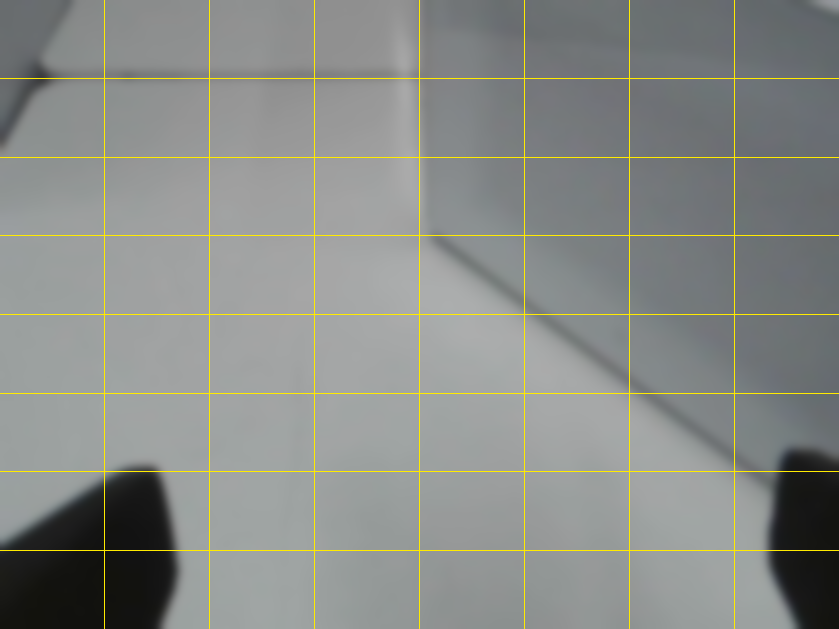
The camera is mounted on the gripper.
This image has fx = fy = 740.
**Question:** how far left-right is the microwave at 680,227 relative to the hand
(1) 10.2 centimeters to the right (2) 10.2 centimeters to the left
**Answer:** 1

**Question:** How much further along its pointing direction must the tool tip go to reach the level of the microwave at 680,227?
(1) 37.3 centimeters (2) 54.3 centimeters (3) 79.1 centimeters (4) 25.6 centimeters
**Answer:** 4

